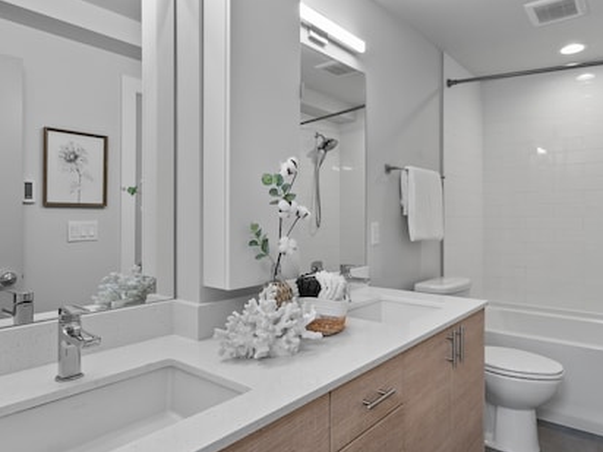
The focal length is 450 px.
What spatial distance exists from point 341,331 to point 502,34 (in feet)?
8.05

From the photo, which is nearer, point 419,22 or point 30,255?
point 30,255

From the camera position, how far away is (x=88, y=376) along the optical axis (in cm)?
108

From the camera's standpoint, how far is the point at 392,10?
8.43 ft

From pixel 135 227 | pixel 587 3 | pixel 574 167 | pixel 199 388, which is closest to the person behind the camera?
pixel 199 388

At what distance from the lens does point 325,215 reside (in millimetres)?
2057

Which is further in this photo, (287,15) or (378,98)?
(378,98)

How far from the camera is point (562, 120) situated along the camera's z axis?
3.39 meters

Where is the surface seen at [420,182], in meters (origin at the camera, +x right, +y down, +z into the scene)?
(0.72, -0.27, 2.65)

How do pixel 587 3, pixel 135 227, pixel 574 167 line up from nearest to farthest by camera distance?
pixel 135 227 → pixel 587 3 → pixel 574 167

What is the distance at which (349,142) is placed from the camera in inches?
87.7

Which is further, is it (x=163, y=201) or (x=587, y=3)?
(x=587, y=3)

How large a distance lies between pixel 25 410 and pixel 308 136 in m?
1.38

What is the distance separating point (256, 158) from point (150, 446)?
34.4 inches

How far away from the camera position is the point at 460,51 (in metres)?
3.17

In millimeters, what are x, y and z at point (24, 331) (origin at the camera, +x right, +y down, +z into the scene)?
(-670, 255, 1137)

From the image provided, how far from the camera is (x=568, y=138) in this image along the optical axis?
3.37 m

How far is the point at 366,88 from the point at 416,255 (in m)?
1.11

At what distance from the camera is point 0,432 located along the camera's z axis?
0.94 metres

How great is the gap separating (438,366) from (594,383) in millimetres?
1617

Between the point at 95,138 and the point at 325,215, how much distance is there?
3.41 ft

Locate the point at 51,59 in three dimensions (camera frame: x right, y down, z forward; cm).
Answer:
(-66, -44, 122)

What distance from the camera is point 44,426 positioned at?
3.27 feet
